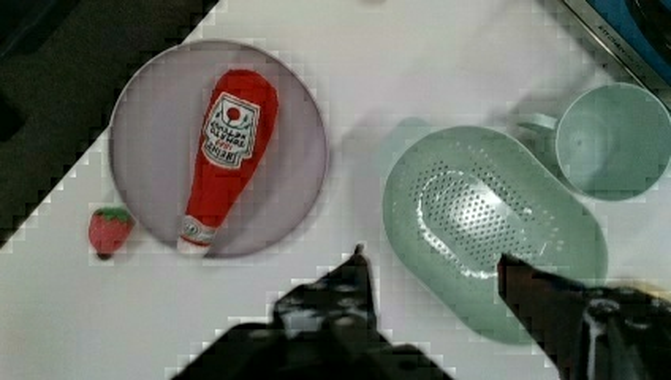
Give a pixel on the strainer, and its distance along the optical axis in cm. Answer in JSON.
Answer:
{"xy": [486, 220], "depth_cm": 55.3}

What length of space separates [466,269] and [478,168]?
0.377 ft

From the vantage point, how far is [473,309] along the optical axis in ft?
1.765

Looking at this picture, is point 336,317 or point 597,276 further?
point 597,276

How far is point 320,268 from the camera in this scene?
0.571 m

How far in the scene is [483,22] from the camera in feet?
1.924

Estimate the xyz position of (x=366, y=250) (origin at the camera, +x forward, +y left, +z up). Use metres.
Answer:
(0.575, -0.028, -0.078)

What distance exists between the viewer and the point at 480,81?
584 millimetres

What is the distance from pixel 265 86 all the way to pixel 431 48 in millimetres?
204

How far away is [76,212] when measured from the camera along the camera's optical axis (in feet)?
1.848

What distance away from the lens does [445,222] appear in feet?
1.811

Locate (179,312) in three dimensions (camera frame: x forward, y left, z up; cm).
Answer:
(56.6, 18.9, -14.8)

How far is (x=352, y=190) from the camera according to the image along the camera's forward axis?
0.575 m

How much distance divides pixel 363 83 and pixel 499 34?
0.571 ft

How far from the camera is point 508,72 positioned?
0.585m

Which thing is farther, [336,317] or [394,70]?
[394,70]

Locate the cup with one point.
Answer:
[614, 141]

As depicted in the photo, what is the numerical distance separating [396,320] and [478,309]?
9.7 cm
